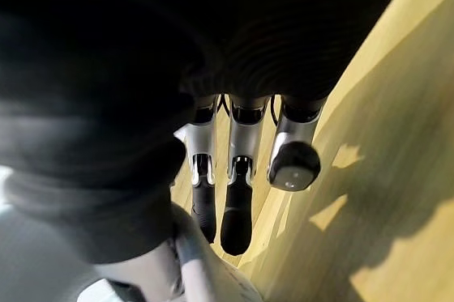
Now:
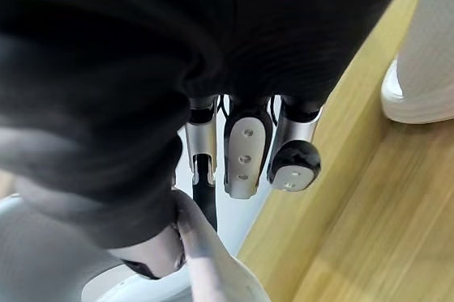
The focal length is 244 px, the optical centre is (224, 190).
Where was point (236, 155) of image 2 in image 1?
moved
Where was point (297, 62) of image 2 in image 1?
on the gripper
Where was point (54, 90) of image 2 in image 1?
on the gripper
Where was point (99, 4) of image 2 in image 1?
on the gripper
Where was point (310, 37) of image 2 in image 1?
on the gripper
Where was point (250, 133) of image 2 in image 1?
moved
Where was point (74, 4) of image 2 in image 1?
on the gripper
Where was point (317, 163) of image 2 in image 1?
on the gripper
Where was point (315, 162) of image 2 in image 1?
on the gripper
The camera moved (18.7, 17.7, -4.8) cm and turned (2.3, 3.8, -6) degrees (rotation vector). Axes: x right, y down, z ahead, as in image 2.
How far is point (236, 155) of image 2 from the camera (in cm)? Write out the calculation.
Same point in image 1: it moved, so can't triangulate
Depth ≈ 10.7 cm
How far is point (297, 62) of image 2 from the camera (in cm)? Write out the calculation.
Same point in image 1: it moves with the camera, so can't triangulate
Depth ≈ 6.0 cm
